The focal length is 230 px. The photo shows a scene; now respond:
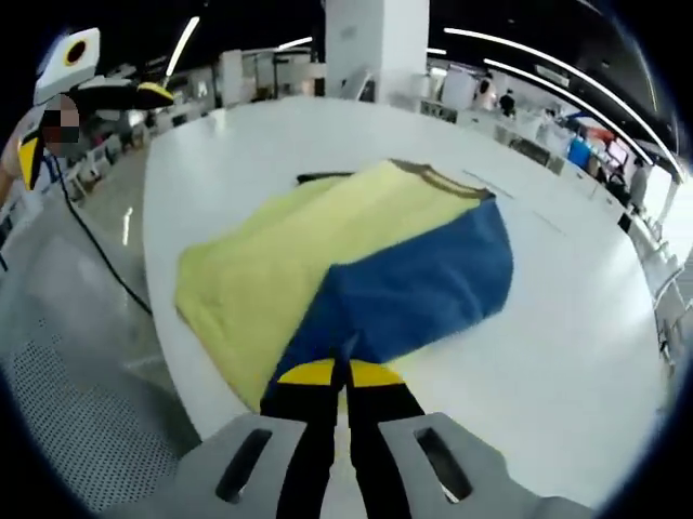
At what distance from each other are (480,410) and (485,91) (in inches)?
193.02

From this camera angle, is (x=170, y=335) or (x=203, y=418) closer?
(x=203, y=418)

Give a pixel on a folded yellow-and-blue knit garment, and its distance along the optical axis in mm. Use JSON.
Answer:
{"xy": [362, 266], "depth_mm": 213}

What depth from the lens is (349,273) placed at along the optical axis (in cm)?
20.5

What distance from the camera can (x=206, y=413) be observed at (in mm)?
118

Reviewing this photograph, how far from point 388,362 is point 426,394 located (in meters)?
0.038

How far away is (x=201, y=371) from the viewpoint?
5.55 inches

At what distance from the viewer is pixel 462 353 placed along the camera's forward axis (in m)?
0.158

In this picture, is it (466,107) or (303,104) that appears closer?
(303,104)

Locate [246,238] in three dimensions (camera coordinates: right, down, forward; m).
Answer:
(-0.094, -0.021, 0.210)

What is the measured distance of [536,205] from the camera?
35.0 cm

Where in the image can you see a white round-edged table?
(540, 357)

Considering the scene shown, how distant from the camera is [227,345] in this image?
0.158 m

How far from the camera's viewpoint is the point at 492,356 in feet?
0.502

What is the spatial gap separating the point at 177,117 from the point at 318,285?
20.386 ft

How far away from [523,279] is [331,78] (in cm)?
355.4

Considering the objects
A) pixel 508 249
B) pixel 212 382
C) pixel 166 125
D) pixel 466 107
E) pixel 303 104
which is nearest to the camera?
pixel 212 382

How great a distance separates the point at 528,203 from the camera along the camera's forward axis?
0.352 meters

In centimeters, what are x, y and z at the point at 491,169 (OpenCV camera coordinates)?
(37.5, -23.1, 46.0)
